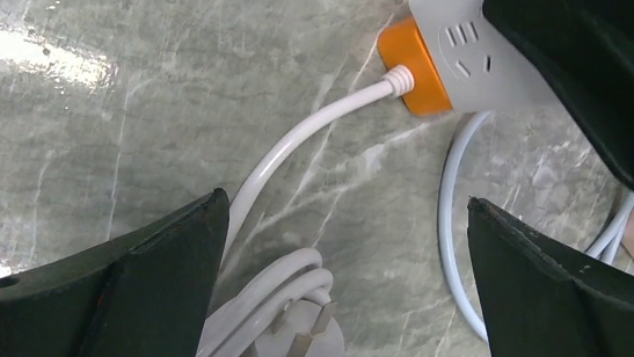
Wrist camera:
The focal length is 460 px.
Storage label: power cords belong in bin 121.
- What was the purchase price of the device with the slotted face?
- The photo cannot show that.
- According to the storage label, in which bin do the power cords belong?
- Bin 121.
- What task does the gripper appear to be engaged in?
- The gripper appears to be handling or arranging an electrical device and its cord.
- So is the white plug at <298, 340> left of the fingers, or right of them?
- left
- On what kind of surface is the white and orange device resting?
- The device is resting on a grey, marble-patterned surface.
